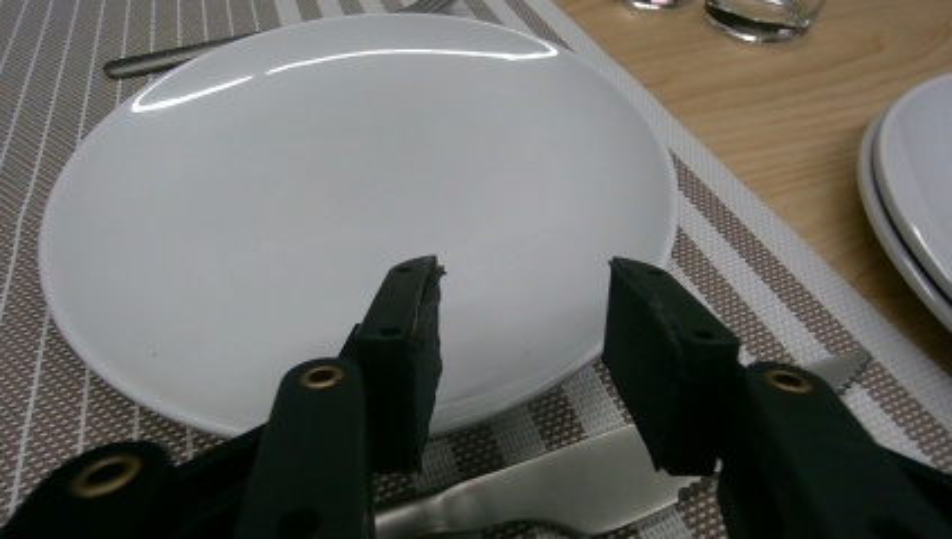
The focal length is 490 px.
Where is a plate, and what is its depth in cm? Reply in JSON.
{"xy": [346, 192], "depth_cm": 17.3}
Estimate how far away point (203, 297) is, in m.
0.142
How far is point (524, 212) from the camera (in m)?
0.169
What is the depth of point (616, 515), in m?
0.110
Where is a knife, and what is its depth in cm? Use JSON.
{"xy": [539, 495], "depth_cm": 11.2}
